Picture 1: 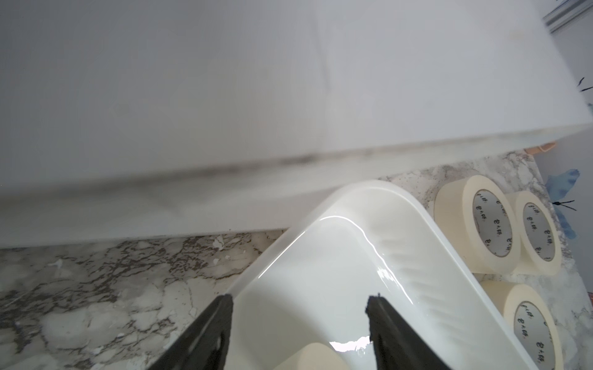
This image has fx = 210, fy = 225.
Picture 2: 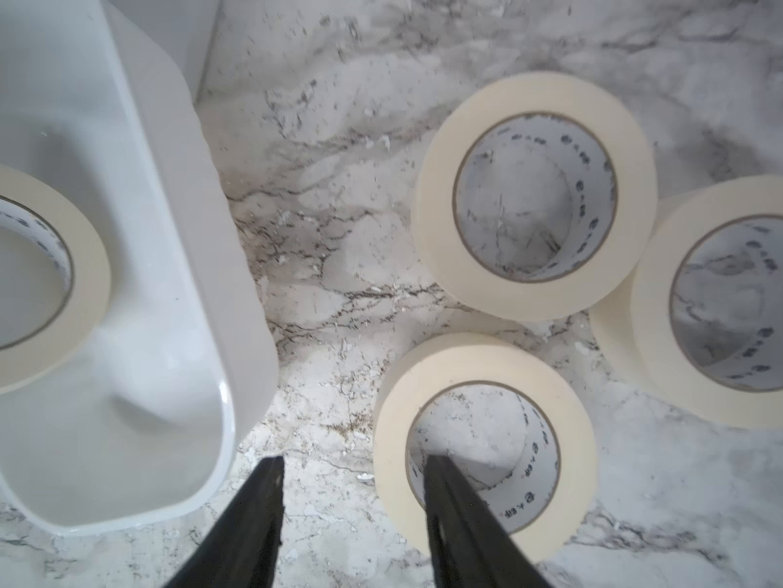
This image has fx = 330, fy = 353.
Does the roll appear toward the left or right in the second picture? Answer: right
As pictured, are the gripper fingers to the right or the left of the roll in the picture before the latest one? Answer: left
